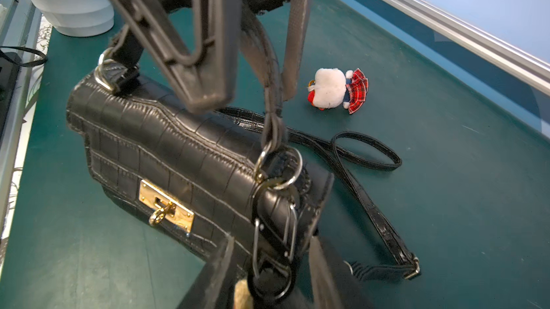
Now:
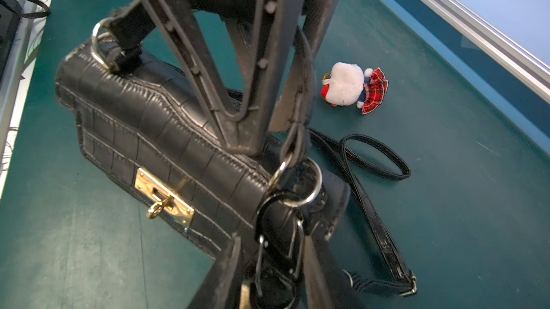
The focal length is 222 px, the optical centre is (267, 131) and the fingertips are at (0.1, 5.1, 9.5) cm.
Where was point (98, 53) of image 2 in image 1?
[103, 78]
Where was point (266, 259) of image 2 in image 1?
[263, 250]
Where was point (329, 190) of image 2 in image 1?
[313, 176]
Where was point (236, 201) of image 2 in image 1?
[229, 196]
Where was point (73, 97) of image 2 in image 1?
[81, 121]
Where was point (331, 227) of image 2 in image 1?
[318, 210]
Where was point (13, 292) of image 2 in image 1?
out of view
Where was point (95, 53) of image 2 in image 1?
[100, 78]
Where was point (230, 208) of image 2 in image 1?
[224, 204]
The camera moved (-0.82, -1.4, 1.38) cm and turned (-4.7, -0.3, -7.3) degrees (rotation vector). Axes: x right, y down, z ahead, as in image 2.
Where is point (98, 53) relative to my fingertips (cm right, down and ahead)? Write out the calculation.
Same point in image 1: (103, 78)
Lens distortion: small, but non-square pixels can throw off triangulation
Estimated depth ~ 13.2 cm
Right of the camera ~ -10.1 cm
Down from the camera ~ -4.3 cm
Offset = (right, down, depth) - fingertips = (-10.1, -4.3, 13.2) - (0.1, 5.1, 9.5) = (-10.2, -9.4, 3.7) cm
Between the fingers? no
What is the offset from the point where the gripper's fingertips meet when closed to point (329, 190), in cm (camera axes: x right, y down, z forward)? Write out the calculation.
Same point in image 1: (313, 176)
Lens distortion: small
Without the rotation = (313, 176) rotated by (4.7, 0.3, 7.3) degrees = (309, 163)
Shift in y = 163 - 190 = -27 px
Pixels from centre = 163 - 131 = 32 px
Depth = (focal length * move down - pixels from centre * move ahead) / shift = (222 * (-1.4) - 32 * 1.38) / (-27) = (-310.8 - 44.16) / (-27) = -354.96 / (-27) = 13.1 cm
Right of the camera ~ 3.7 cm
Down from the camera ~ 3.3 cm
Offset = (right, down, depth) - fingertips = (3.7, 3.3, 13.1) - (0.1, 5.1, 9.5) = (3.6, -1.8, 3.6) cm
Between the fingers? no
